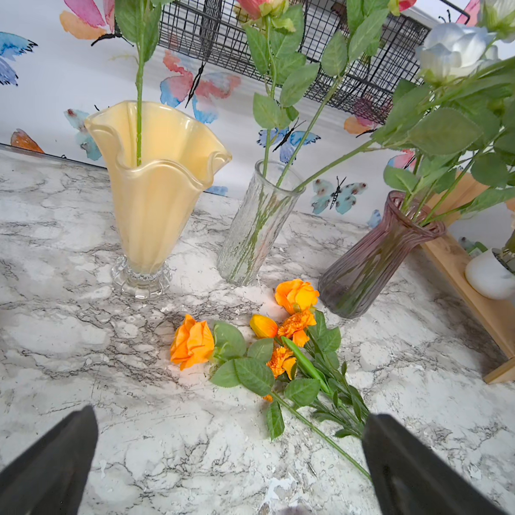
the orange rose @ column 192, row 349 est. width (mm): 52
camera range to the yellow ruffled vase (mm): 287
